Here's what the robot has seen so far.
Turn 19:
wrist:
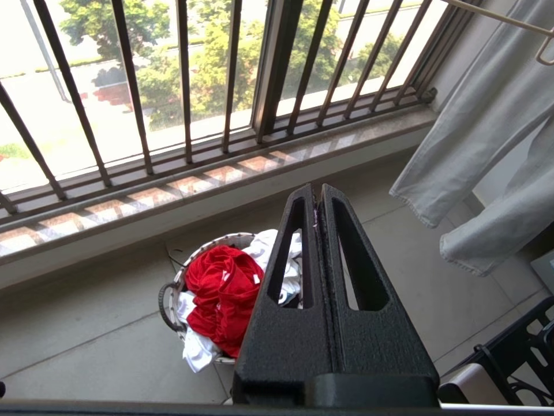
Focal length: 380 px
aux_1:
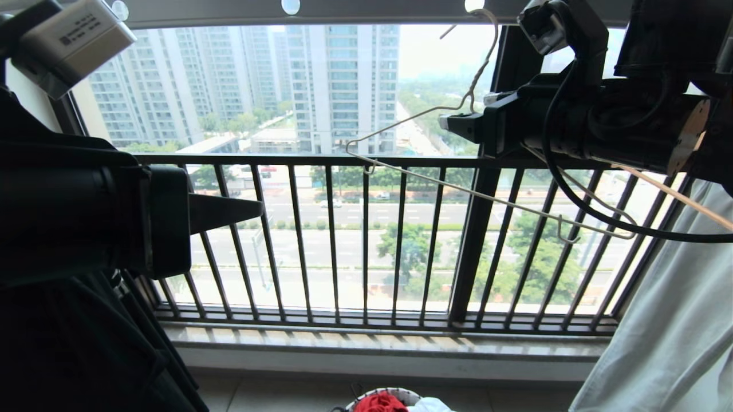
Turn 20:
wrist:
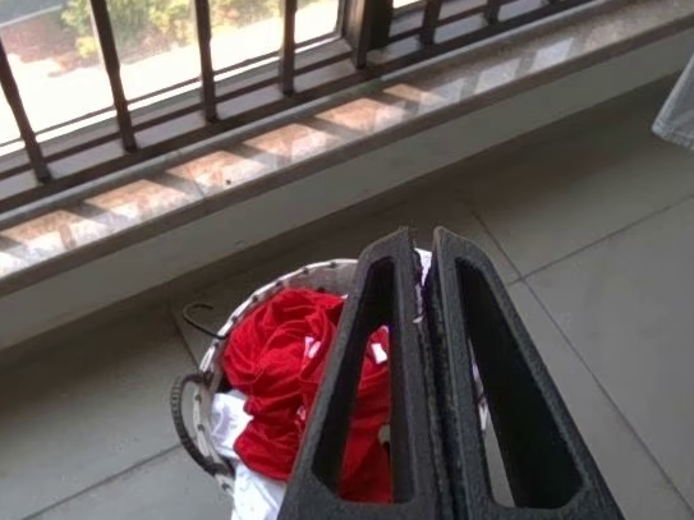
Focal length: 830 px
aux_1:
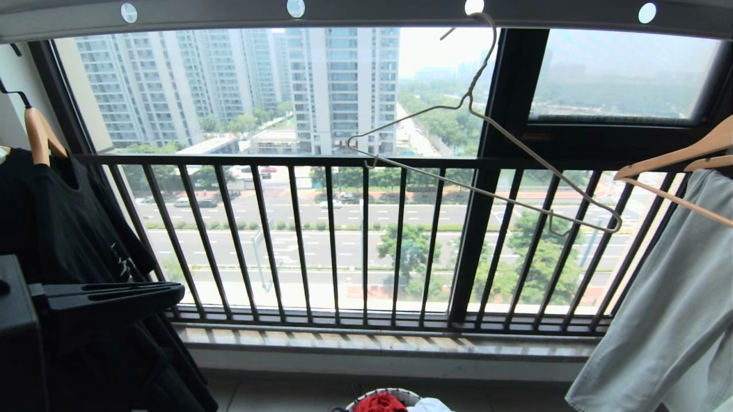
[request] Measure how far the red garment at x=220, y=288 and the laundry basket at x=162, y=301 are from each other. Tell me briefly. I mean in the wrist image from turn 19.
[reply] approx 0.15 metres
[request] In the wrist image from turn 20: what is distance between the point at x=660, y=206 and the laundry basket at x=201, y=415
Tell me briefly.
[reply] ~1.08 metres
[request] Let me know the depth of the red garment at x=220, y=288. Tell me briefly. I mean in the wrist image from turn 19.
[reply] It's roughly 0.96 metres from the lens.
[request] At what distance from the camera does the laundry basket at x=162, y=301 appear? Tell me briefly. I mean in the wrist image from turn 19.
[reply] That's 0.94 metres.
